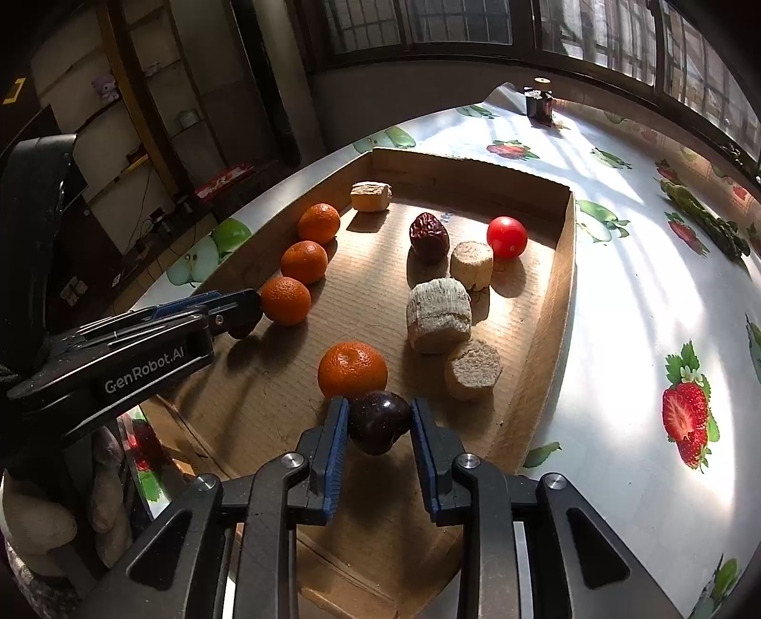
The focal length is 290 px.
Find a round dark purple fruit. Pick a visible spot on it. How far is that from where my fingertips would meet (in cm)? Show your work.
Where the fingertips would meet: at (378, 409), depth: about 12.9 cm
Round dark purple fruit: at (379, 415), depth: about 10.8 cm
Ahead = object depth - fingertip depth = 10.8 - 12.9 = -2.1 cm
Right of the fingertips: about 0.0 cm
Down from the fingertips: about -0.3 cm
Total distance = sqrt(ahead^2 + right^2 + down^2) = sqrt((-2.1)^2 + 0.0^2 + (-0.3)^2) = 2.1 cm
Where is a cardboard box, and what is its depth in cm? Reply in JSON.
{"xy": [379, 562], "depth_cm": 10.0}
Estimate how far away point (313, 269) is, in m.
0.191
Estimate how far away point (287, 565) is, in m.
0.043
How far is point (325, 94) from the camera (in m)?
1.415
